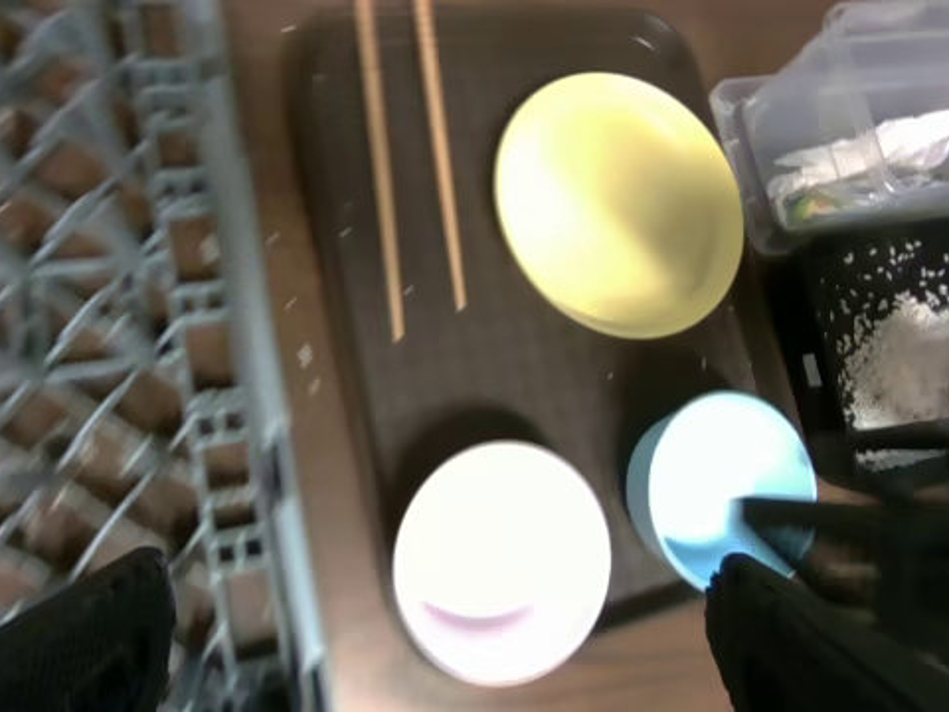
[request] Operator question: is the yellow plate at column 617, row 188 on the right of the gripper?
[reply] Yes.
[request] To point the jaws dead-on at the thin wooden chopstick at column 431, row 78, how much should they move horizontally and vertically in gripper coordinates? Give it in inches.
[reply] 0.3 in to the left / 2.0 in up.
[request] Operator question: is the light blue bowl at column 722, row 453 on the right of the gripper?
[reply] Yes.
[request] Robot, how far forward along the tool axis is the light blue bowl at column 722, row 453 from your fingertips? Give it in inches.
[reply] Around 11.2 in.
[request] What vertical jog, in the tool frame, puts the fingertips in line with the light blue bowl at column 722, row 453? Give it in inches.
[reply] 6.8 in down.
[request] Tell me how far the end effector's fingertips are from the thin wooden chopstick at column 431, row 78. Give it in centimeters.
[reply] Around 39.2 cm.
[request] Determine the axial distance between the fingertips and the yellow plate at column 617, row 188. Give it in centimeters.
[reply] Around 38.1 cm.
